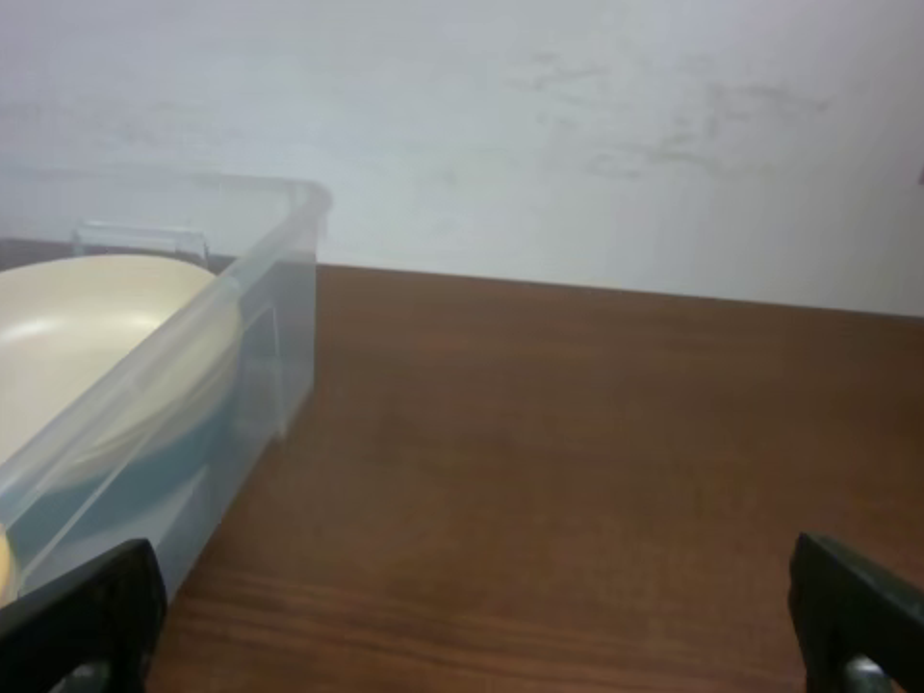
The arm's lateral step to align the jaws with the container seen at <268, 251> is 9.5 cm to the left.
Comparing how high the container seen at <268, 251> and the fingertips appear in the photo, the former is higher.
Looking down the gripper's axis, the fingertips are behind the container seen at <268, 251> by 22.1 cm.
